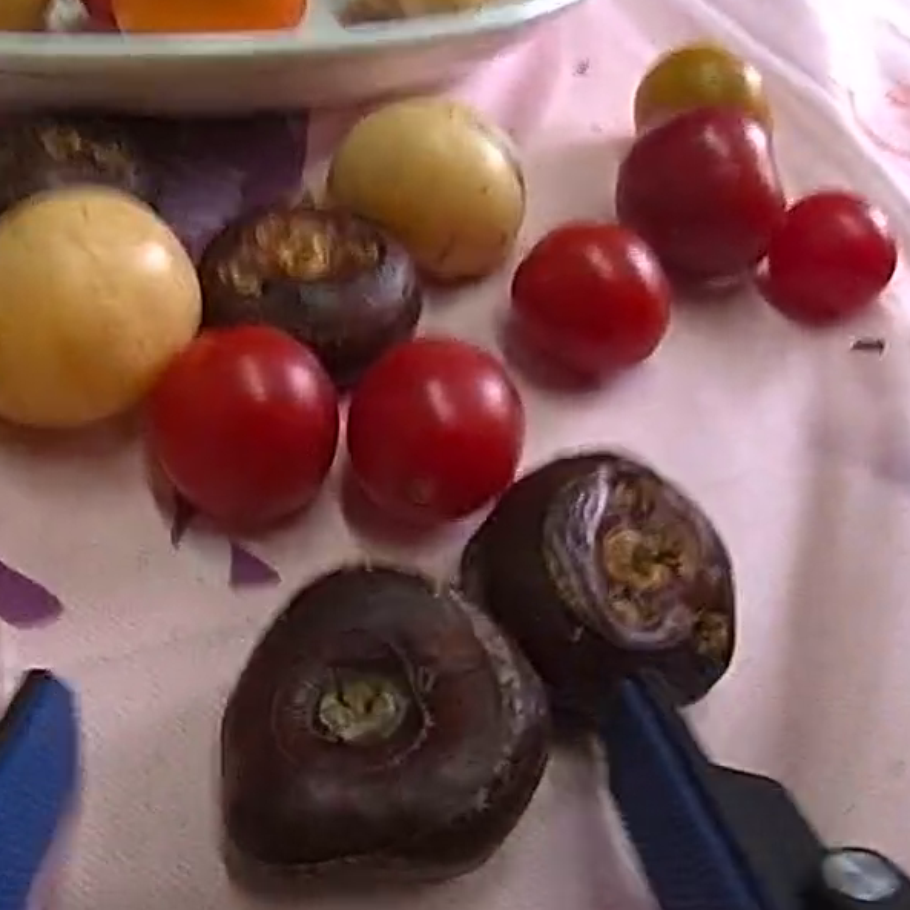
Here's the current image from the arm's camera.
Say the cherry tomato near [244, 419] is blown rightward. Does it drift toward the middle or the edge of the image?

the middle

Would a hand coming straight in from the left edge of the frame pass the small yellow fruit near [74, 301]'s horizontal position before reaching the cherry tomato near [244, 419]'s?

yes

